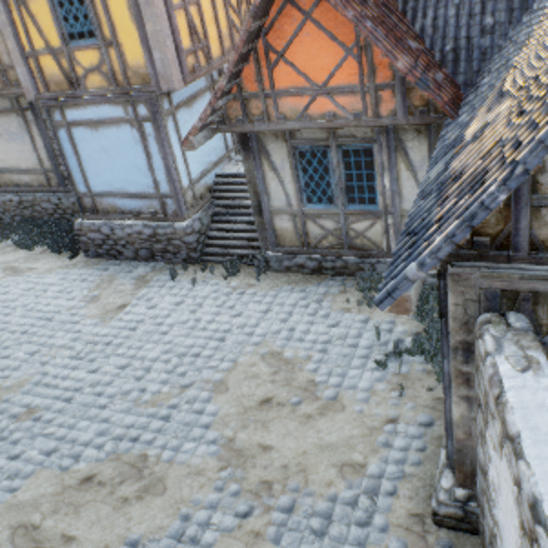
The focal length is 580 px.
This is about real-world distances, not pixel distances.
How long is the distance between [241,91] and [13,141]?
8982mm

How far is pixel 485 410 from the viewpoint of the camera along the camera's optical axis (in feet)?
17.6

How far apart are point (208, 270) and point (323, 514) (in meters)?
6.88

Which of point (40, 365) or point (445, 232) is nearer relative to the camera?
point (445, 232)

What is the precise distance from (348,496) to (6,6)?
458 inches

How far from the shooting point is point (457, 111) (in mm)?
8416

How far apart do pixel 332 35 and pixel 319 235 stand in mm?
4174

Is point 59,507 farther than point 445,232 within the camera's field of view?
Yes

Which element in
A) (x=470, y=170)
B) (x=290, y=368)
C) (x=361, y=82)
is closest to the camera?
(x=470, y=170)

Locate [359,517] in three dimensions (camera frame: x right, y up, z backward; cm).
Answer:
(106, -298, -739)

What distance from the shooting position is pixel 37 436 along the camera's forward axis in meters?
9.63

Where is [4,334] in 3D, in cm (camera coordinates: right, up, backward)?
(-569, -123, -1246)

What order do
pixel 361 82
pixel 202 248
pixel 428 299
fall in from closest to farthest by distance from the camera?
1. pixel 361 82
2. pixel 428 299
3. pixel 202 248

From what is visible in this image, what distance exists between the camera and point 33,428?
980cm

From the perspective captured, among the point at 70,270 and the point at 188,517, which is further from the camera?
the point at 70,270

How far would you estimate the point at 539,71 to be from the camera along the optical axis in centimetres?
524

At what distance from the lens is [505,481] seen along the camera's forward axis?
15.7ft

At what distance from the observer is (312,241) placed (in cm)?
1211

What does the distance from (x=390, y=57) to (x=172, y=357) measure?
6371mm

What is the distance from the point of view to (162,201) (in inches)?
523

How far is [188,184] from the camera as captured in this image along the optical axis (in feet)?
43.7

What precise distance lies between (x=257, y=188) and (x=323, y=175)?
4.88 ft

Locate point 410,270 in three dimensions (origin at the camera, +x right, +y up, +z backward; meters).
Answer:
(1.15, 0.04, -4.88)
